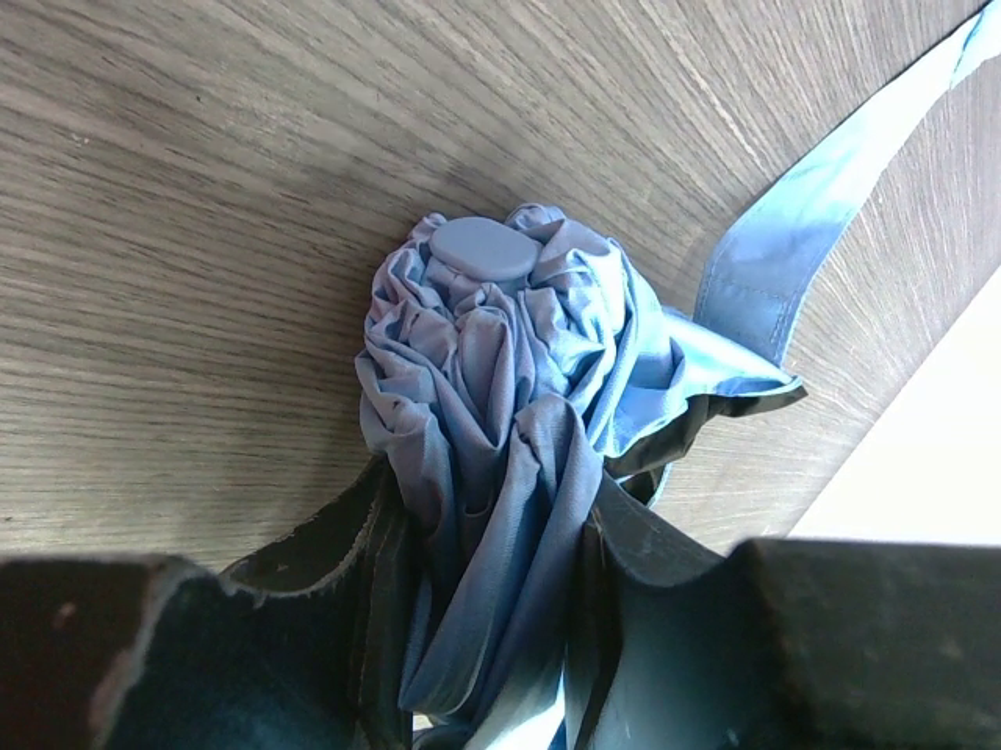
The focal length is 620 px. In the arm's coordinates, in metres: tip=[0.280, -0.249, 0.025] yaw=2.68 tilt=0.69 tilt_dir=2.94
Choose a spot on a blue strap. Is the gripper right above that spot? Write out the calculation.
Blue strap: pixel (767, 261)
Spot straight below the gripper: (445, 412)
Offset right in the picture ~ 0.124 m
Offset up in the picture ~ 0.007 m
Picture right, in the arm's axes = (cos(yaw), sin(yaw)) = (cos(2.68), sin(2.68)) = (-0.895, 0.445)
Picture up, in the arm's axes = (-sin(yaw), cos(yaw)) = (-0.445, -0.895)
Move = offset right * picture right + offset up * picture up = 0.124 * (-0.895, 0.445) + 0.007 * (-0.445, -0.895) = (-0.114, 0.049) m
Target = tip + move = (0.280, -0.249) + (-0.114, 0.049) = (0.166, -0.200) m
Length of the move = sqrt((-0.114)**2 + 0.049**2) = 0.124 m
Lined up (within 0.02 m)? 0.124 >= 0.02, so no
